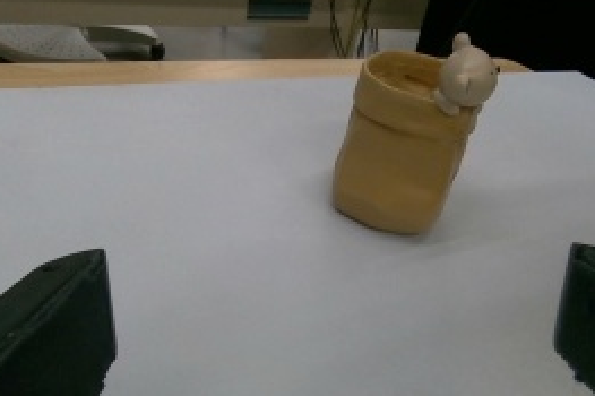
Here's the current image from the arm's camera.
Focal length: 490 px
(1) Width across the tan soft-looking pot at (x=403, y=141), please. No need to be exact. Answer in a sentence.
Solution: From the image, the width of the tan soft-looking pot at (x=403, y=141) is estimated at 0.06 meters.
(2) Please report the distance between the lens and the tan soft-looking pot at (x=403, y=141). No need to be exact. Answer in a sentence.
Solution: Along the camera's viewing axis, the tan soft-looking pot at (x=403, y=141) is 0.25 meters out.
